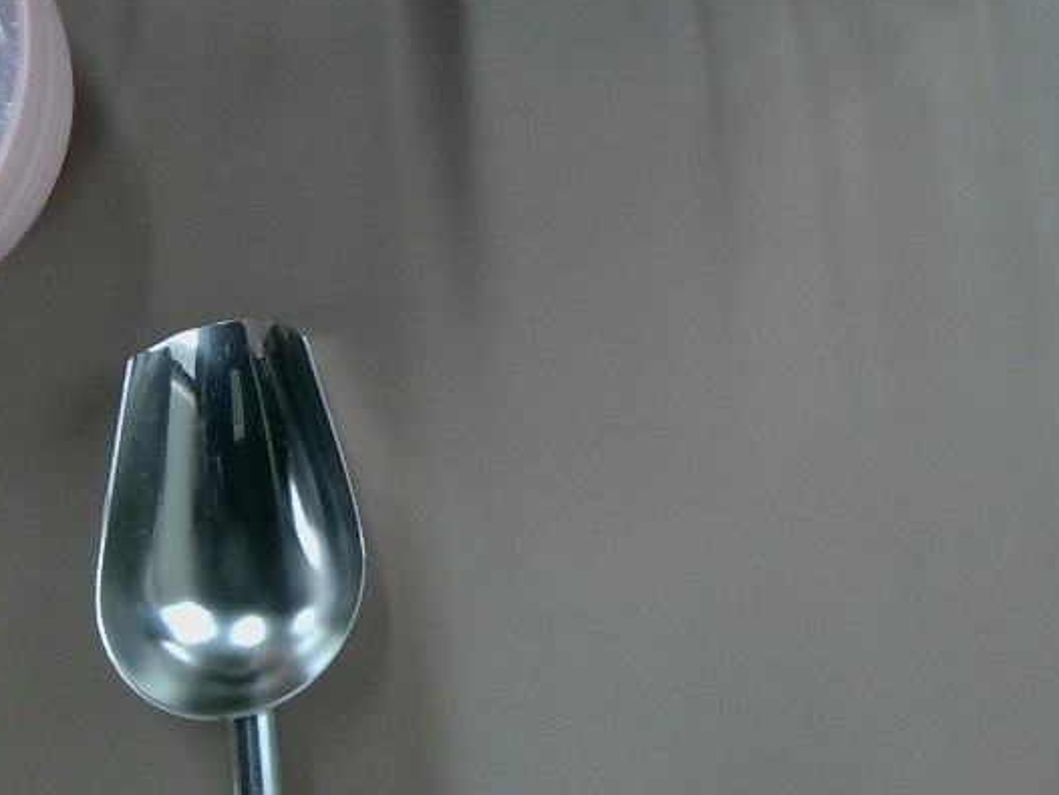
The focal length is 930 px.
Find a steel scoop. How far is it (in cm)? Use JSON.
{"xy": [230, 534], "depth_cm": 34.7}
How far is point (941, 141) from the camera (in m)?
0.399
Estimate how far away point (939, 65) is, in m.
0.401
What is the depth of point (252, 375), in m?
0.364
